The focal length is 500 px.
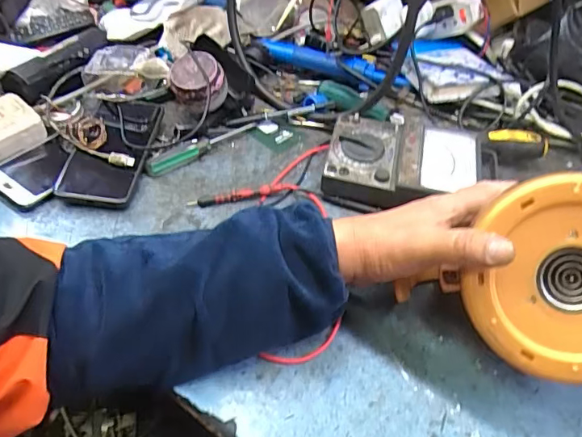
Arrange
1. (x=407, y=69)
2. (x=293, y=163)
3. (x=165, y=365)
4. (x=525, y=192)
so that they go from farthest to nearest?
1. (x=407, y=69)
2. (x=293, y=163)
3. (x=165, y=365)
4. (x=525, y=192)

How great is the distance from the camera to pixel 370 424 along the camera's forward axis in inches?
14.71

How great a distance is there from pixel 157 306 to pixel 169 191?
0.214 metres

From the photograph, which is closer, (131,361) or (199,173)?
(131,361)

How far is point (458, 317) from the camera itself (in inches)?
17.55

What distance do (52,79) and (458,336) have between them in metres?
0.537

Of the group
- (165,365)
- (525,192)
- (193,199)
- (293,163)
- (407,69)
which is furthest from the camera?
(407,69)

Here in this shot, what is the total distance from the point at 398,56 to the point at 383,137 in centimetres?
9.0

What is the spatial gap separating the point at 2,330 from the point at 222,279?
0.141 m

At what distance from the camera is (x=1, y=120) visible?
54.3cm

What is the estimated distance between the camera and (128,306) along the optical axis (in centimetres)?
34.9

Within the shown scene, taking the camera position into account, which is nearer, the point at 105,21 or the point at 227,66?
the point at 227,66

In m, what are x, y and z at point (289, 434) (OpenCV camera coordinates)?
(-0.001, 0.157, 0.367)

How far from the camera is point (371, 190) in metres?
0.514

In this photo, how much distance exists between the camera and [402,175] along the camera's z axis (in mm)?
506

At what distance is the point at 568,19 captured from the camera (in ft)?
1.995

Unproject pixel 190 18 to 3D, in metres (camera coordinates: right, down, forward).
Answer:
(-0.137, -0.273, 0.676)

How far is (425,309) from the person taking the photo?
44.9cm

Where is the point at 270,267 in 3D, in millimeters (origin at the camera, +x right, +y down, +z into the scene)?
(-15, 35, 359)

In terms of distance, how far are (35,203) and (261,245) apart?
0.930ft

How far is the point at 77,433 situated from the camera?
105.5 cm

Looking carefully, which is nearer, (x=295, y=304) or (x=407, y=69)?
(x=295, y=304)

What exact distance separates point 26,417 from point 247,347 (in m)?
0.153
